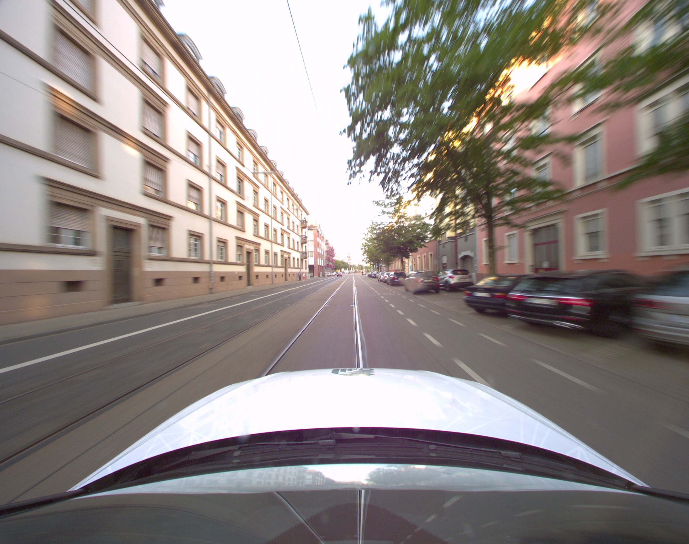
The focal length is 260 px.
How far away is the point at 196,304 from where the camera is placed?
13.9 m

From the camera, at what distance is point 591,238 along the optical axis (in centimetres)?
1202

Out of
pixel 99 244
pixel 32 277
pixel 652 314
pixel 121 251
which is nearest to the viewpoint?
pixel 652 314

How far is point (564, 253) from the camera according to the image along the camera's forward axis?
511 inches

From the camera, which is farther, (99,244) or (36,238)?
(99,244)

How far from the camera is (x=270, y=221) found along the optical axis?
1304 inches

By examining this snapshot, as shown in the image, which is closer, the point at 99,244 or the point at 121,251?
the point at 99,244

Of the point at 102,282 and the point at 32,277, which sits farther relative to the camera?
the point at 102,282

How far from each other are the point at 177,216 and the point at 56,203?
6.25m

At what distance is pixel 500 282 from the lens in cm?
848

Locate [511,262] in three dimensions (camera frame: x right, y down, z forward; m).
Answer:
(10.82, -0.54, 17.23)

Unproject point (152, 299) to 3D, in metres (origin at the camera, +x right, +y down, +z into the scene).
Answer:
(-10.25, 1.48, 13.40)

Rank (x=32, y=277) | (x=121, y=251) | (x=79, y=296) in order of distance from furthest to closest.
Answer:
(x=121, y=251), (x=79, y=296), (x=32, y=277)

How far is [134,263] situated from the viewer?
1251 cm

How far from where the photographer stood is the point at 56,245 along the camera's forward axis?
9281 mm

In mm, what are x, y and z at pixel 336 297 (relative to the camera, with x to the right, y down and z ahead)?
(-739, 1583, 15305)

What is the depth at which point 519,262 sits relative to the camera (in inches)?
651

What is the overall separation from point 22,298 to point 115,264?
380 centimetres

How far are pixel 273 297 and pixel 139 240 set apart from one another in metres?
7.35

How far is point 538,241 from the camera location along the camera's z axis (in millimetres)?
15657

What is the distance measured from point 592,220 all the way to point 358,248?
5290 centimetres

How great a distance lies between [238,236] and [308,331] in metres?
19.5

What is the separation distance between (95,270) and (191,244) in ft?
22.8
